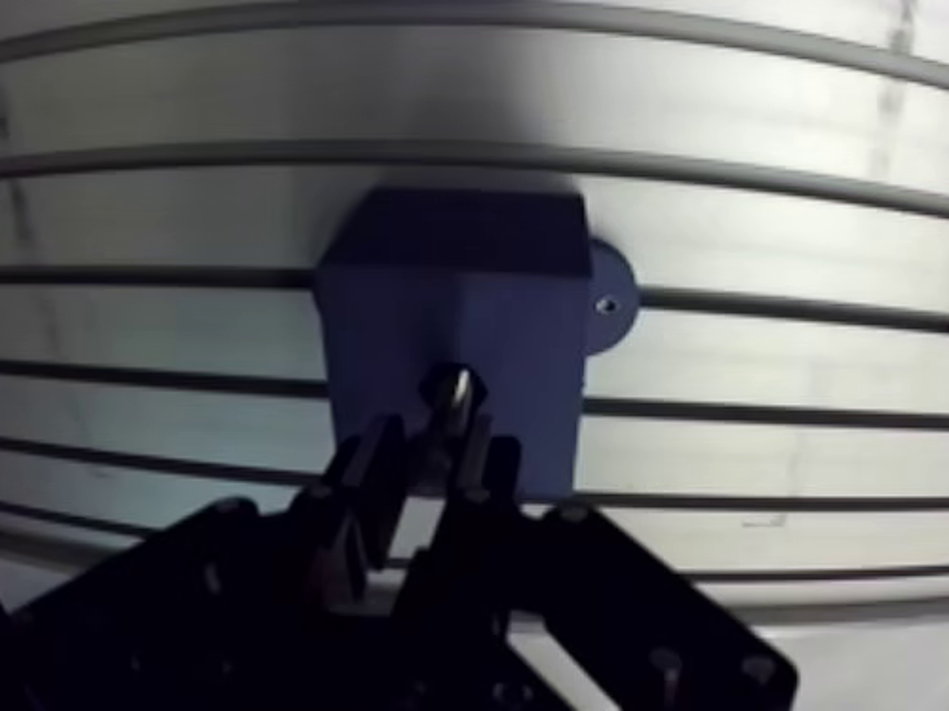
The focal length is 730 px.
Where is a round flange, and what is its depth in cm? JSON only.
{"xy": [615, 289], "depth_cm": 25.7}
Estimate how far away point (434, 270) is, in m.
0.189
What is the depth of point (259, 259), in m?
0.257
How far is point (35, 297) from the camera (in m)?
0.261
